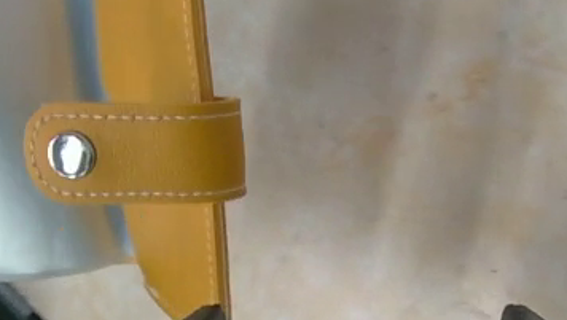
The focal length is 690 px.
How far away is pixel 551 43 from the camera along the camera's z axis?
7.91 inches

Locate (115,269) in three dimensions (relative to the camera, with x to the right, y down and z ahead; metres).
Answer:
(-0.090, 0.061, 0.388)

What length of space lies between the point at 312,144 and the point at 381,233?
1.98 inches

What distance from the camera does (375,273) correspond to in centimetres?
24.7

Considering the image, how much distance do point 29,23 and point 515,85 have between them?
0.142 metres

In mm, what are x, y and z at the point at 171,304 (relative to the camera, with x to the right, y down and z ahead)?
(-29, 39, 187)

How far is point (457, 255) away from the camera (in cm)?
22.1

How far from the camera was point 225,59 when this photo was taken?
324 millimetres

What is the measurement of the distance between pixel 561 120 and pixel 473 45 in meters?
0.041

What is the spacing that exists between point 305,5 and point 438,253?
11.8 cm

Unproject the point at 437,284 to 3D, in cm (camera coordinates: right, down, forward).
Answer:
(5.2, 4.2, 22.6)

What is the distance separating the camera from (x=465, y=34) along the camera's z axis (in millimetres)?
225

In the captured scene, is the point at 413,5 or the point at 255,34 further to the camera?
the point at 255,34

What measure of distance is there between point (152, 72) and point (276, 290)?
0.136 m

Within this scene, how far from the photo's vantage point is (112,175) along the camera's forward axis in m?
0.160

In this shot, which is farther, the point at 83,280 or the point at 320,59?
the point at 83,280

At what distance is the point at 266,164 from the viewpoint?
297 mm

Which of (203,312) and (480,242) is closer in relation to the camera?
(203,312)

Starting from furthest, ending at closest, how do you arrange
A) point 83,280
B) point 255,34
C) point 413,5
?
1. point 83,280
2. point 255,34
3. point 413,5

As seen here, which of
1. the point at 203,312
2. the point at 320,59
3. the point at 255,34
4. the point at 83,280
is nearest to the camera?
the point at 203,312

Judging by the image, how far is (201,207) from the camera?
0.547 feet

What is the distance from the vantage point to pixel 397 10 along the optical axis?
248mm
